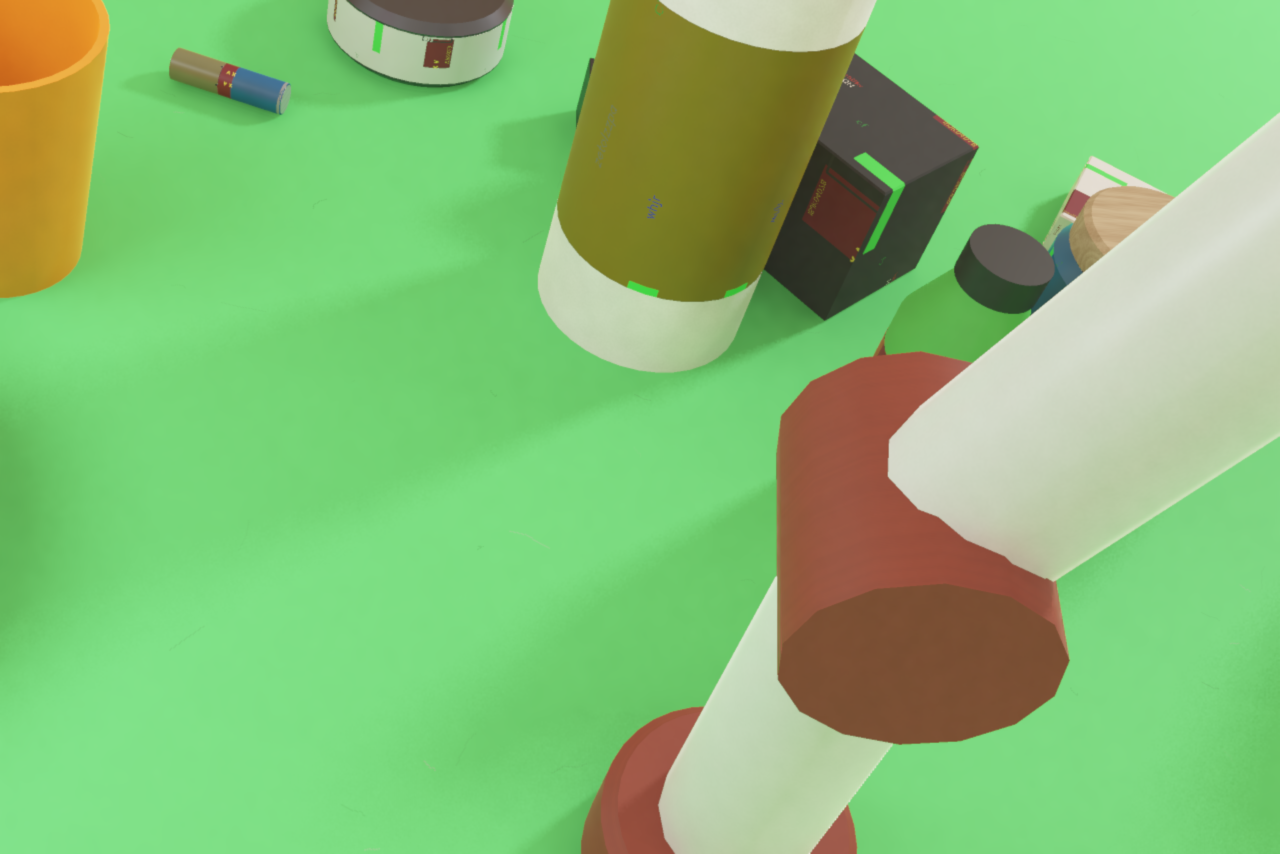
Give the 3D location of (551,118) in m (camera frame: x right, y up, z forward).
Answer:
(-0.042, 0.146, 0.668)

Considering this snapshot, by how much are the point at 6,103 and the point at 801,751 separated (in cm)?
31.4

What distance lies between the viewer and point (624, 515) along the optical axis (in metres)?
0.519

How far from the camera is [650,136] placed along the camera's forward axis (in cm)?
49.4

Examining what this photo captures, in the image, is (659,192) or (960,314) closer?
(960,314)

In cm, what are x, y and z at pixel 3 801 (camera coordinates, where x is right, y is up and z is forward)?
(-17.8, -10.5, 39.5)

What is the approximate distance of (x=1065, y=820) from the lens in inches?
18.84

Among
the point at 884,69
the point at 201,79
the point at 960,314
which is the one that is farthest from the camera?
the point at 884,69

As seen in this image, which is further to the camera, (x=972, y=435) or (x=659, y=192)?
(x=659, y=192)

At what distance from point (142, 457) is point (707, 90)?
0.751ft

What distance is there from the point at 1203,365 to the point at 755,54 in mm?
253

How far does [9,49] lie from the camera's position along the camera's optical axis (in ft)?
1.659

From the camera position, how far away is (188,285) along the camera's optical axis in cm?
54.0

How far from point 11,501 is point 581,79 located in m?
0.353

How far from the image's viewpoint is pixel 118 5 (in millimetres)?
643

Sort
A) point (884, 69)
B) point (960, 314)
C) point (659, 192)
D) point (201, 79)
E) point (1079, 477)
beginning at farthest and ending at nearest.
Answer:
point (884, 69)
point (201, 79)
point (659, 192)
point (960, 314)
point (1079, 477)

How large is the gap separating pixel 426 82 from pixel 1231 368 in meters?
0.482

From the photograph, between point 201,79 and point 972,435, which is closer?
point 972,435

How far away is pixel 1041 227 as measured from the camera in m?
0.710

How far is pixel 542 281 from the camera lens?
581mm

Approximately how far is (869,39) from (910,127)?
207mm

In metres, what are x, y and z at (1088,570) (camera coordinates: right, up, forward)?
(0.178, -0.057, 0.559)

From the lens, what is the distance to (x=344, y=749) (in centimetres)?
43.0
